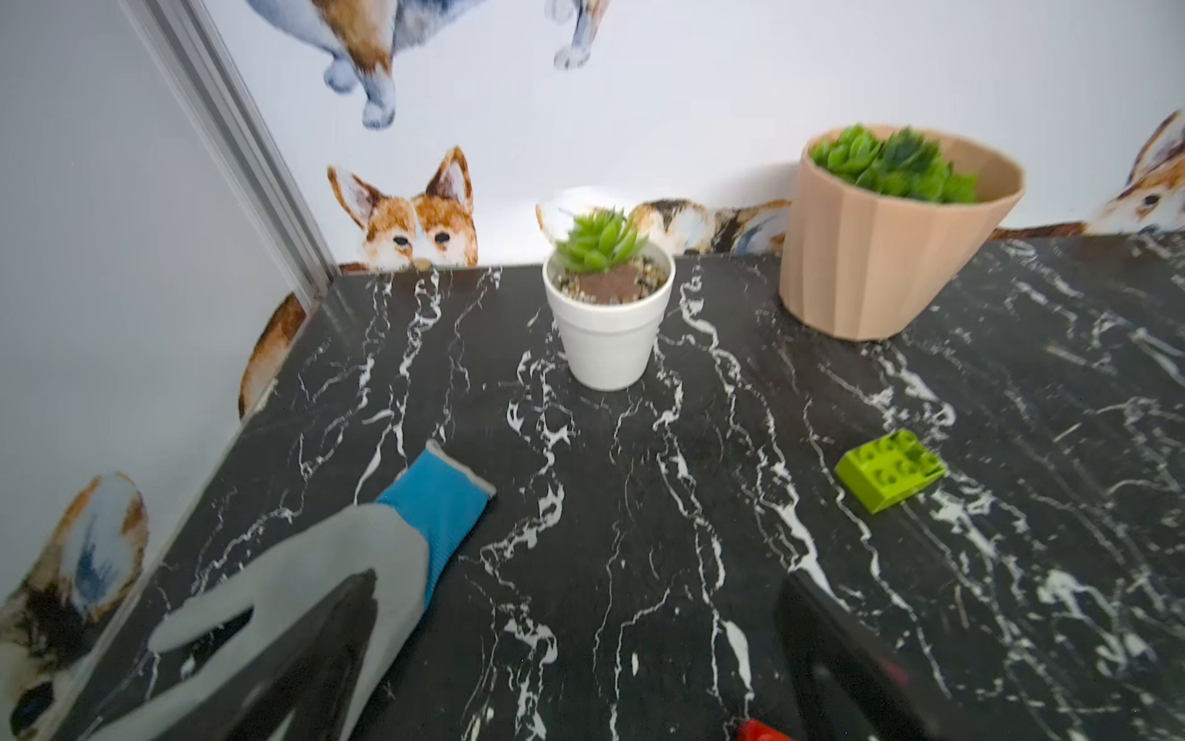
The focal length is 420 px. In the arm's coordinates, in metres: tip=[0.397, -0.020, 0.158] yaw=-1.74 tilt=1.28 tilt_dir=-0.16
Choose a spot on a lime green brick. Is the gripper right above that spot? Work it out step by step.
Lime green brick: at (890, 467)
Where the gripper would land: (588, 715)
Gap right in the image ≈ 0.189 m
Gap up in the image ≈ 0.106 m
Image right, in the arm's axes = (cos(yaw), sin(yaw)) = (cos(-1.74), sin(-1.74)) = (-0.168, -0.986)
Image up, in the arm's axes = (-sin(yaw), cos(yaw)) = (0.986, -0.168)
Move = gap right × image right + gap up × image up = 0.189 × (-0.168, -0.986) + 0.106 × (0.986, -0.168) = (0.073, -0.204) m
New position = tip + move = (0.397, -0.020) + (0.073, -0.204) = (0.470, -0.224) m
Distance to move = √(0.073² + (-0.204)²) = 0.217 m
Lined up (within 0.02 m)? 0.217 ≥ 0.02, so no
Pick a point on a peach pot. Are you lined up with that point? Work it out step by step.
Peach pot: at (874, 253)
Where the gripper would land: (588, 715)
Gap right in the image ≈ 0.204 m
Gap up in the image ≈ 0.219 m
Image right, in the arm's axes = (cos(yaw), sin(yaw)) = (cos(-1.74), sin(-1.74)) = (-0.168, -0.986)
Image up, in the arm's axes = (-sin(yaw), cos(yaw)) = (0.986, -0.168)
Move = gap right × image right + gap up × image up = 0.204 × (-0.168, -0.986) + 0.219 × (0.986, -0.168) = (0.182, -0.238) m
New position = tip + move = (0.397, -0.020) + (0.182, -0.238) = (0.579, -0.258) m
Distance to move = √(0.182² + (-0.238)²) = 0.300 m
Lined up (within 0.02 m)? 0.300 ≥ 0.02, so no
